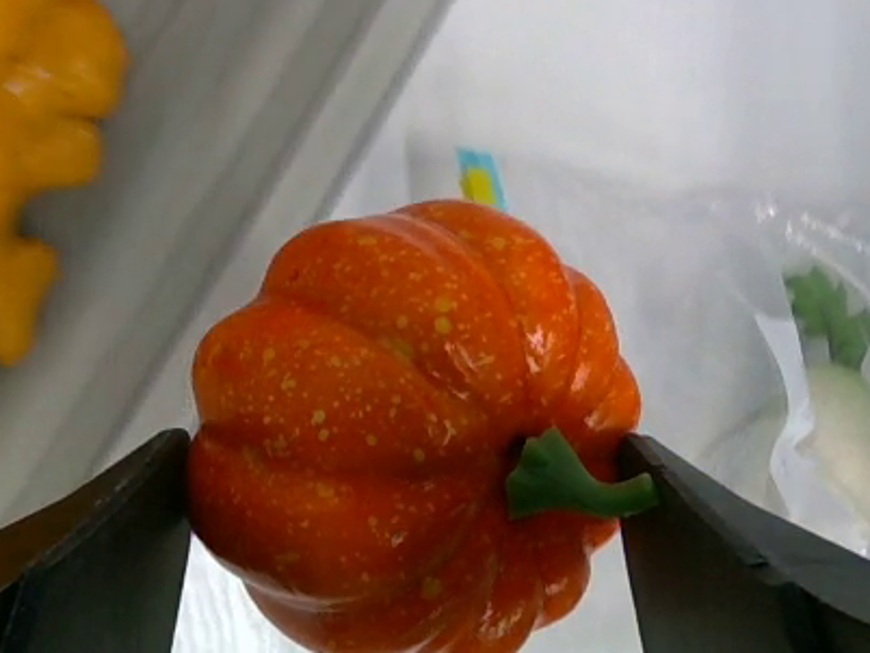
(1) If the camera wanted to lean toward the white radish, which way would it lean, left or right?
Solution: right
(2) If someone at the camera is told to take the rightmost of the two, which do they pick, the white radish or the orange pumpkin?
Solution: the white radish
(3) If the gripper always grabs whichever remaining object is closest to the camera, would it grab the white radish later than the orange pumpkin?
Solution: yes
(4) Would it be accurate to say the orange pumpkin is farther from the camera than the white radish?
Solution: no
